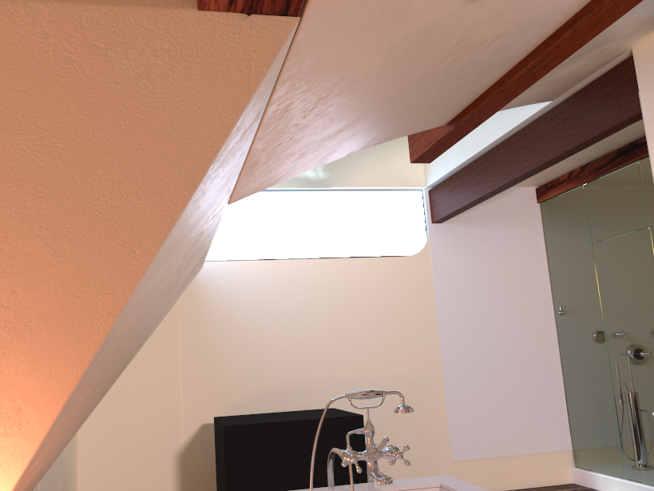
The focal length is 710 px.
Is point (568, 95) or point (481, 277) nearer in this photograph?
point (568, 95)

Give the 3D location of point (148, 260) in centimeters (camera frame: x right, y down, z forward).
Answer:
(-30, 3, 120)

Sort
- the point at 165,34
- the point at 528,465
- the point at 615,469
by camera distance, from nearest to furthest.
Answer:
the point at 165,34 → the point at 615,469 → the point at 528,465

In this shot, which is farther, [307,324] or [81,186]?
[307,324]

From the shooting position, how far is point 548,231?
6.13 meters

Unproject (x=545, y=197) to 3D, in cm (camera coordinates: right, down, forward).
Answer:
(189, -41, 612)

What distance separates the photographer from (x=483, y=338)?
19.3 feet

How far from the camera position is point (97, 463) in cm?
508

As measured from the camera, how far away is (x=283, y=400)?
214 inches

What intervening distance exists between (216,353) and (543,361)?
274cm

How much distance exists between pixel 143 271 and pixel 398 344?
4659mm

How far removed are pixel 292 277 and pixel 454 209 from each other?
1381mm

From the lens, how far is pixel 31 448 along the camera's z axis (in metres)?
1.68

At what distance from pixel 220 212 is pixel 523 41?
1027 millimetres

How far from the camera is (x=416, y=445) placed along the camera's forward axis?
18.5ft

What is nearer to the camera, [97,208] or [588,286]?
[97,208]

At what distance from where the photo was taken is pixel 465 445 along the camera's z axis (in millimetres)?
5712

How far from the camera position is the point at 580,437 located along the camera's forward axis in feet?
18.9

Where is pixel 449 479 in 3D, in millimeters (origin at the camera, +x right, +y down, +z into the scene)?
(470, 892, 2701)

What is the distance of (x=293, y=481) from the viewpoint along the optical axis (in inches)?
169

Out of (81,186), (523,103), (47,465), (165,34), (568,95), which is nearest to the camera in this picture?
(165,34)

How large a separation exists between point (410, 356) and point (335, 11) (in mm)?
4976

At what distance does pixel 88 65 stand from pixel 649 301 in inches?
188
